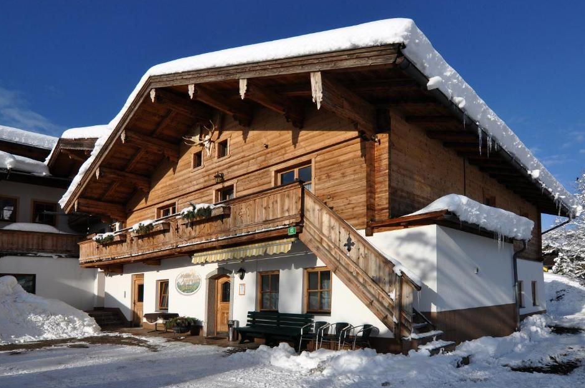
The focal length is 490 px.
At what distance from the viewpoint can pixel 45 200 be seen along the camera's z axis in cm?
2605

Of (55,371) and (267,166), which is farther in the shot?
(267,166)

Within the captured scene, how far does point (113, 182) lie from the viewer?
66.5 ft

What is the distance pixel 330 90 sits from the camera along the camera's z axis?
10753mm

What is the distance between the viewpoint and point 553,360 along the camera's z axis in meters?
9.82

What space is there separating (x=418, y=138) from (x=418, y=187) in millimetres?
1307

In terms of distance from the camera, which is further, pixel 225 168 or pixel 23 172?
pixel 23 172

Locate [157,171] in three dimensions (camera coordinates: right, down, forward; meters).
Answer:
(-5.49, -0.90, 19.96)

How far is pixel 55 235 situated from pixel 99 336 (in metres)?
8.40

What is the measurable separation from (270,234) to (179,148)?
26.5 feet

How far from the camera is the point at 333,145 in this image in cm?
1262

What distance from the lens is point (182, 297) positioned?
17220mm

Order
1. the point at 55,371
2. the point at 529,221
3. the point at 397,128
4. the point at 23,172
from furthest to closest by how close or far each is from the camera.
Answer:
the point at 23,172 → the point at 529,221 → the point at 397,128 → the point at 55,371

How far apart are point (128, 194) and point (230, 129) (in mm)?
7585

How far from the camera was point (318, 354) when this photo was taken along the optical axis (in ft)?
32.1

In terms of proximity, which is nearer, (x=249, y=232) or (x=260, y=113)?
(x=249, y=232)

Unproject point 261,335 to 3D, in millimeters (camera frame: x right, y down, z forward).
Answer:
(-818, 3707, 12858)

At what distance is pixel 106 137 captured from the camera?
1750 centimetres

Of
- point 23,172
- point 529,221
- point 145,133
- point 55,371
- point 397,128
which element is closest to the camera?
point 55,371

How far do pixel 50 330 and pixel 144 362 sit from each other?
7.88 meters

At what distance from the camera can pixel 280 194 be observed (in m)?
11.9

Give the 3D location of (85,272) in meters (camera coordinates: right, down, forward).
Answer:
(-9.86, 3.76, 23.43)

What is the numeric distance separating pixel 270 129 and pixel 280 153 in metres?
0.97
